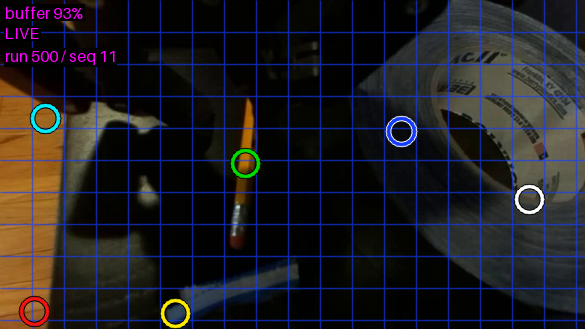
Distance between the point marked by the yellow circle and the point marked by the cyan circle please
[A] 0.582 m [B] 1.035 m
[B] 1.035 m

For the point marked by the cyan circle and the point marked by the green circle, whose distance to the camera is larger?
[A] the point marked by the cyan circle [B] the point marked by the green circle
[A] the point marked by the cyan circle

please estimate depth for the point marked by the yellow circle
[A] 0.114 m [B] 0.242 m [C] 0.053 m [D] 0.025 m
[A] 0.114 m

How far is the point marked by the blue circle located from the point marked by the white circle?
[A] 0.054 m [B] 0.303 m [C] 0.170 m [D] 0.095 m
[A] 0.054 m

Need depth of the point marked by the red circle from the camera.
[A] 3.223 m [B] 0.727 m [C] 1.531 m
[B] 0.727 m

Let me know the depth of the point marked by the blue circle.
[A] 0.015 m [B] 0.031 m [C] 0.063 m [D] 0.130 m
[D] 0.130 m

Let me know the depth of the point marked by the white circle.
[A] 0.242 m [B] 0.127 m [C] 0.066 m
[B] 0.127 m

